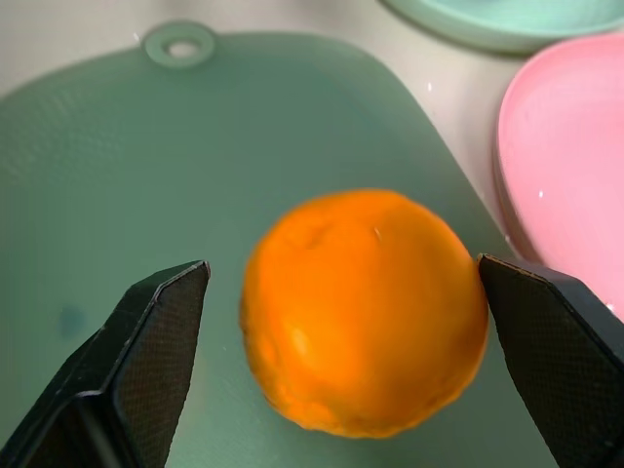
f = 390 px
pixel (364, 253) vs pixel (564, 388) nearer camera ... pixel (564, 388)
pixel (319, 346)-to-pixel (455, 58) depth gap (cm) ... 13.1
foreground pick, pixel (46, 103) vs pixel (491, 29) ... pixel (46, 103)
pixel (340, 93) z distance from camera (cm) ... 19.4
